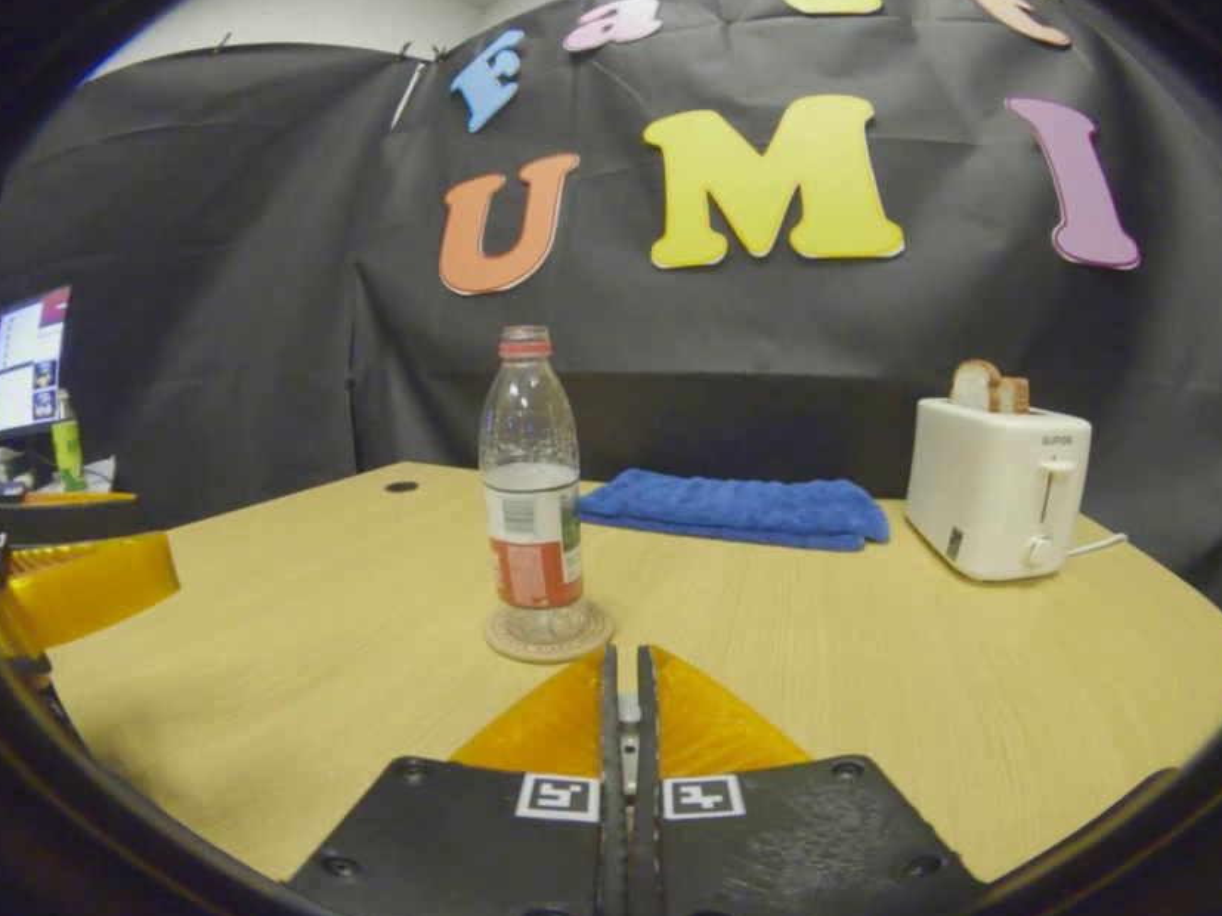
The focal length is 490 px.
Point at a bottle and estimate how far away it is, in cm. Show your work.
Pixel: (526, 430)
Edges: (485, 494), (577, 484)
Size in the image = sqrt((577 - 485)^2 + (494 - 484)^2) = 93 px
Physical size ≈ 5.8 cm
Distance = focal length * physical size / size in the image = 490 * 5.8 / 93 = 30.6 cm
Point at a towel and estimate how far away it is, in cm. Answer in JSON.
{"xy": [822, 514], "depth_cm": 52.7}
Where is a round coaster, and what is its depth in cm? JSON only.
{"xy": [526, 652], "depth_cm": 30.2}
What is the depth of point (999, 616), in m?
0.285
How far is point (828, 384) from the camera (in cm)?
61.2
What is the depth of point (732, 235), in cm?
62.2
